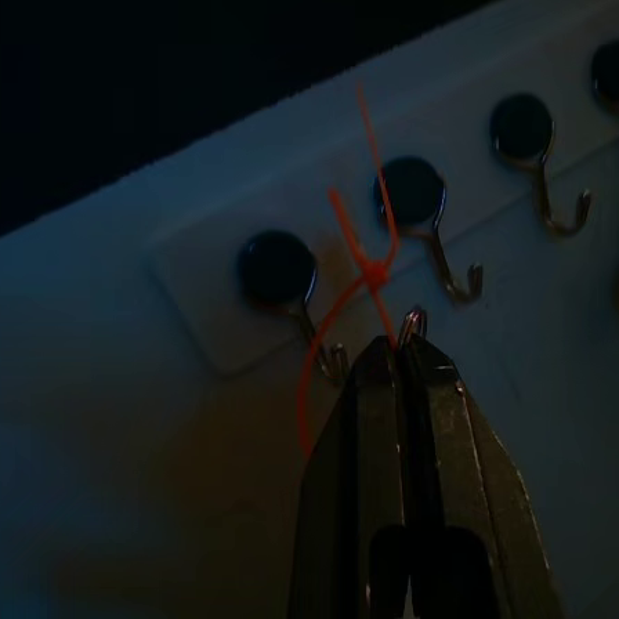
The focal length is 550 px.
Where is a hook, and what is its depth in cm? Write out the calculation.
Position in the image: (415, 187)
Opposite edges: (400, 158), (464, 303)
Size in the image = √((464 − 400)² + (303 − 158)²) = 158 px
True size ≈ 4.6 cm
Depth = focal length × true size / size in the image = 550 × 4.6 / 158 = 16.0 cm
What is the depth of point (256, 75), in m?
0.143
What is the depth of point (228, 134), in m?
0.140
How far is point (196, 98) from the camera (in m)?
0.139
